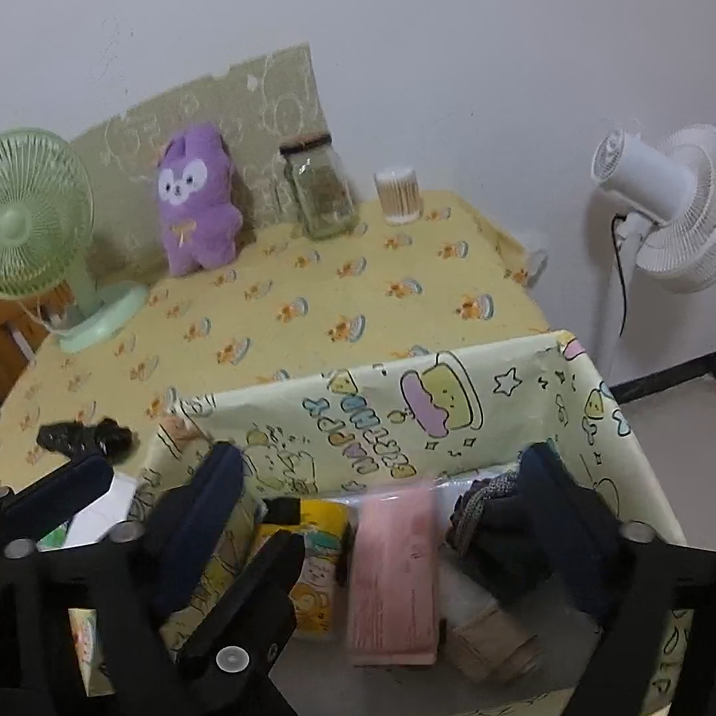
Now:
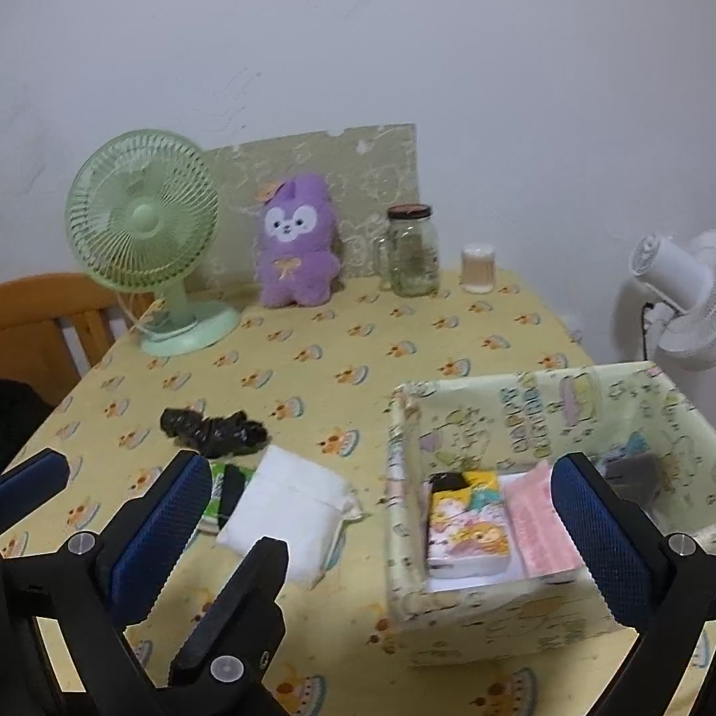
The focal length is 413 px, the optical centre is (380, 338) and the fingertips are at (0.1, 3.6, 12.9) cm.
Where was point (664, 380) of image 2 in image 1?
[586, 367]
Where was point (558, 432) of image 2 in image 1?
[419, 446]
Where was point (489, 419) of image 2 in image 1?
[301, 438]
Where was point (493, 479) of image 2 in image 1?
[332, 513]
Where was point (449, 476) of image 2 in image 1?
[284, 503]
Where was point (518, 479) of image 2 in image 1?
[383, 501]
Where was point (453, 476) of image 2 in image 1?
[288, 503]
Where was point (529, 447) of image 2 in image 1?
[379, 466]
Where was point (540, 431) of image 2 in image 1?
[388, 447]
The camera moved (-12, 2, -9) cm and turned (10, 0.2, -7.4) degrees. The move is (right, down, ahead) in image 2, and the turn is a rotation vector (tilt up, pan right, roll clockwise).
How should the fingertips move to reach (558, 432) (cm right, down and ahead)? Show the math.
Same point in image 1: (419, 446)
Lens distortion: too large to triangulate
Depth ≈ 27.5 cm
Right of the camera ≈ 12.9 cm
Down from the camera ≈ 6.8 cm
Offset = (right, down, depth) - fingertips = (12.9, 6.8, 27.5) - (0.1, 3.6, 12.9) = (12.8, 3.2, 14.6) cm
Is that point where the fingertips would close? no
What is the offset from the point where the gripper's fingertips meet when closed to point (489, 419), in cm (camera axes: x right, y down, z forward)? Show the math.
Same point in image 1: (301, 438)
Lens distortion: small
Without the rotation = (301, 438) rotated by (-10, -0.2, 7.4) degrees = (277, 506)
Disparity in x = 277 - 489 = -212 px
Pixels from centre = 277 - 380 = -103 px
Depth = (focal length × move right - pixels from centre × move ahead) / disparity = (413 × (-12) - (-103) × (-9)) / (-212) = (-4956 - 927) / (-212) = -5883 / (-212) = 27.8 cm
Right of the camera ≈ 7.6 cm
Down from the camera ≈ 5.6 cm
Offset = (right, down, depth) - fingertips = (7.6, 5.6, 27.8) - (0.1, 3.6, 12.9) = (7.5, 2.0, 14.9) cm
Is that point where the fingertips would close? no
